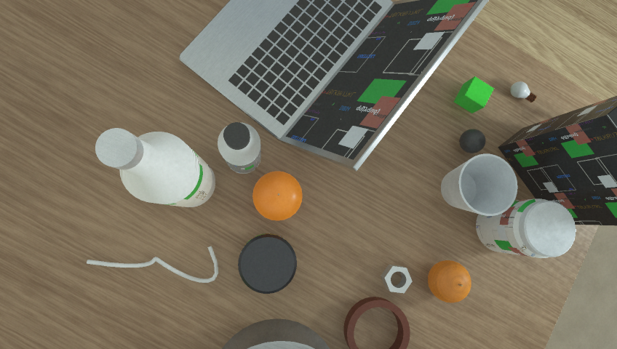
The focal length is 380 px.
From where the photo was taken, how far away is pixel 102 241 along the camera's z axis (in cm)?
56.4

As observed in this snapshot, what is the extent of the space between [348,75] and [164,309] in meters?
0.443

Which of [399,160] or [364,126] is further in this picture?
[399,160]

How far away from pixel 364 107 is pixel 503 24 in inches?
49.04

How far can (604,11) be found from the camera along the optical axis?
150.7 cm

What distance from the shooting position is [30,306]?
1.784ft

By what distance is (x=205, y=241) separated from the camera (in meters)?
0.581

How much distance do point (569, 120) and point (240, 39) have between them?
491 millimetres

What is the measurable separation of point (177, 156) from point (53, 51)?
14.53 inches

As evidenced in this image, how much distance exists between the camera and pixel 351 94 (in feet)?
1.790

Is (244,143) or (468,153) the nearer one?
(244,143)

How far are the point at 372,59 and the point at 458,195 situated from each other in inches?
9.32

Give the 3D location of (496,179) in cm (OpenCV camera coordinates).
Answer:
(29.0, 0.8, 59.3)

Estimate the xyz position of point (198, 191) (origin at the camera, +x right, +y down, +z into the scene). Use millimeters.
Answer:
(-136, 21, 478)

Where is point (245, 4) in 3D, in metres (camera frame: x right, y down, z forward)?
(-0.101, -0.272, 0.617)

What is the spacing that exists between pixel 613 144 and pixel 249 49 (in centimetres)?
51.0

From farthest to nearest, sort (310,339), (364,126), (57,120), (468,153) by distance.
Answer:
(468,153) → (57,120) → (310,339) → (364,126)

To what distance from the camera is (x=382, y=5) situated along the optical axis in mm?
645

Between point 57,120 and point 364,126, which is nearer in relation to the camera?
point 364,126

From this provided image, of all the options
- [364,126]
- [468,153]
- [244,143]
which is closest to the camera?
[244,143]

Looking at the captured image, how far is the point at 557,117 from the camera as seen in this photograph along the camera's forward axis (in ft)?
1.891

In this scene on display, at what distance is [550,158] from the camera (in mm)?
566

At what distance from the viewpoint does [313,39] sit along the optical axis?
2.044 feet
